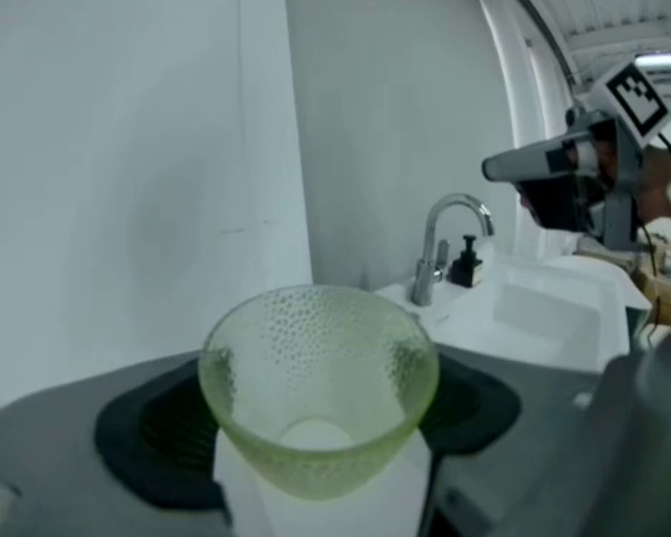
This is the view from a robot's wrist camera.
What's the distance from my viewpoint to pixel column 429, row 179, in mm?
About 722 millimeters.

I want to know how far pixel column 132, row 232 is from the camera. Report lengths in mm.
About 276 millimeters.

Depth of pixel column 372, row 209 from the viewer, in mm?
About 628 millimeters.

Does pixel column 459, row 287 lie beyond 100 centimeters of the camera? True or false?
False.

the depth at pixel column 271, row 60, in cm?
About 31 centimeters.

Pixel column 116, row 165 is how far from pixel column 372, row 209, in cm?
About 63 centimeters.

